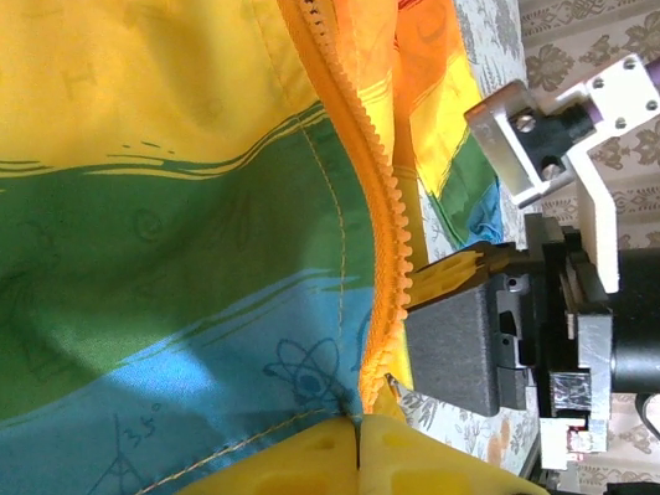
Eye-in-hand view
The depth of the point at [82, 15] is ten centimetres.
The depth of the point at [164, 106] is eleven centimetres.
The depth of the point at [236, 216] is ten centimetres.
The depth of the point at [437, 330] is eighteen centimetres.
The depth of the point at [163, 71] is eleven centimetres.
